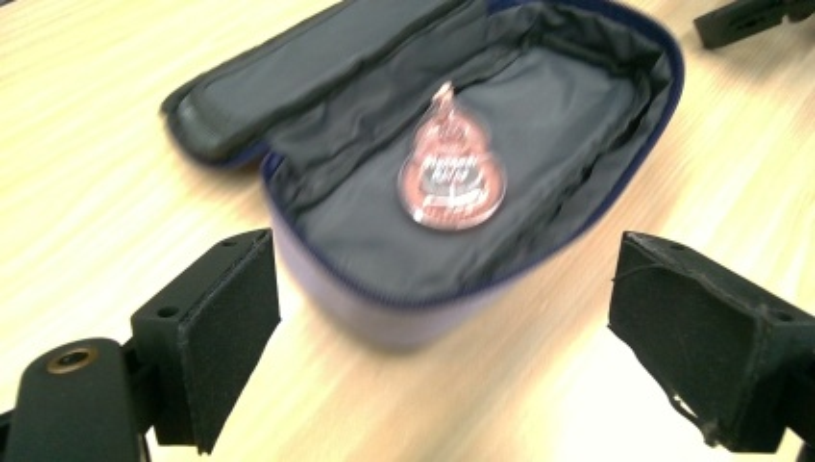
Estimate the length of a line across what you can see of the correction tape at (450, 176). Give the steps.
Real size ≈ 5.3 cm
Edge pixels: (413, 144), (504, 182)
Size in pixels = √((504 − 413)² + (182 − 144)²) = 99 px
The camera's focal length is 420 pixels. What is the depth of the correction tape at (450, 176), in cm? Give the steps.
Distance = focal length × real size ÷ size in pixels = 420 × 5.3 ÷ 99 = 22.5 cm
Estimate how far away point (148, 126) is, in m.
0.25
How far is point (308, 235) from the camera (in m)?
0.21
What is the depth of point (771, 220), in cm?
20.8
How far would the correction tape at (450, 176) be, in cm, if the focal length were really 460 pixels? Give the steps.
Distance = focal length × real size ÷ size in pixels = 460 × 5.3 ÷ 99 = 24.6 cm
